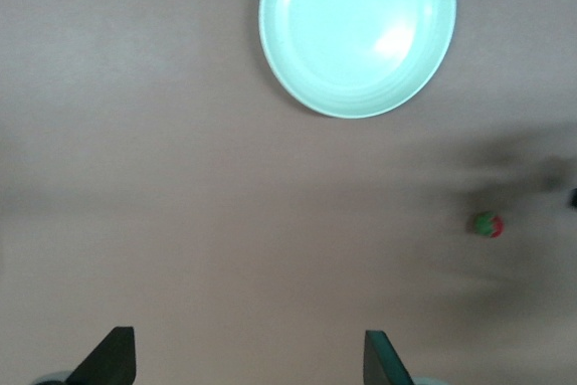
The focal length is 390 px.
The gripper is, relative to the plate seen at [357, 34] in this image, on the left.
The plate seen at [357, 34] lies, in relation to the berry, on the left side of it in the image.
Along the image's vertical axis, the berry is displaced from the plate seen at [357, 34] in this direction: down.
